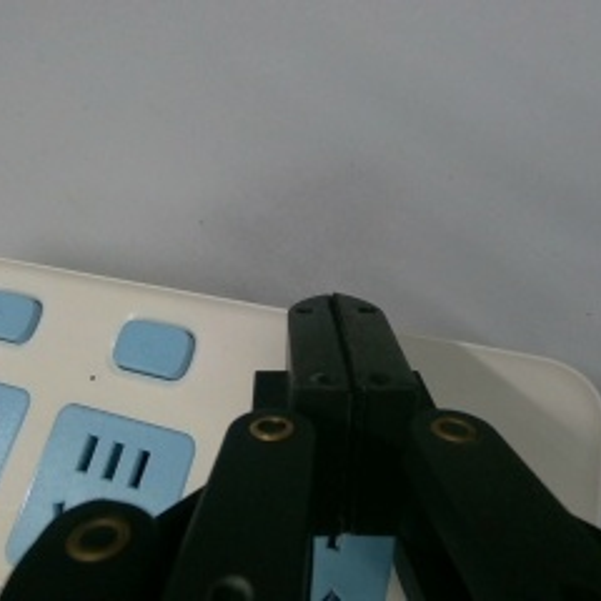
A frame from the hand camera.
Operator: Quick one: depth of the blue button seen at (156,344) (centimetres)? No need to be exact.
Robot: It's 12 centimeters away.
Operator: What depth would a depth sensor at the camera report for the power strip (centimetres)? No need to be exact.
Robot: That's 12 centimeters.
